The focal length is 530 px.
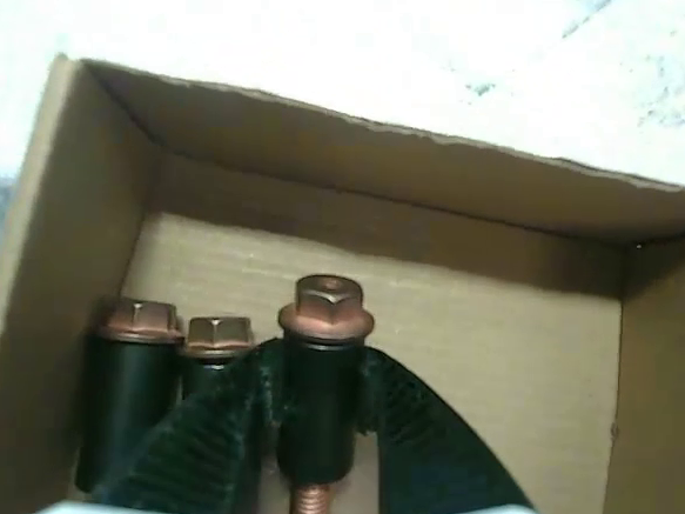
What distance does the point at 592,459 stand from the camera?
0.154 metres

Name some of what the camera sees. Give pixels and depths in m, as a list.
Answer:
- cardboard box (489, 318): 0.157 m

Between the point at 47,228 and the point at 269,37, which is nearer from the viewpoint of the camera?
the point at 47,228

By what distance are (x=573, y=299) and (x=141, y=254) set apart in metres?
0.127

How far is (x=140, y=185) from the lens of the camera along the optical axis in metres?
0.141

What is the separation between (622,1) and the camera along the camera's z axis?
17.9 cm

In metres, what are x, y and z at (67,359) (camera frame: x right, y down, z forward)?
(-0.061, 0.023, 0.119)

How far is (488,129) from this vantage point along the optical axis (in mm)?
168

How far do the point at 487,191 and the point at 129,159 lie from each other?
8.9 centimetres

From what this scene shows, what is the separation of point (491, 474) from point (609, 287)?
0.099m

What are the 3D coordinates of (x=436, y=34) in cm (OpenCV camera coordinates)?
(3.0, -7.1, 17.1)

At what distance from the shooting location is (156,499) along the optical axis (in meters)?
0.079

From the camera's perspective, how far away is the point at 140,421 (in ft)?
0.411

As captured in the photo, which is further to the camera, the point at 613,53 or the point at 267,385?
the point at 613,53

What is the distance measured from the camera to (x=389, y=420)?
0.100 metres

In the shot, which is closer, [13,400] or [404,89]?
[13,400]

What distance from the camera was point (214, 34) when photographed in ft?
0.534
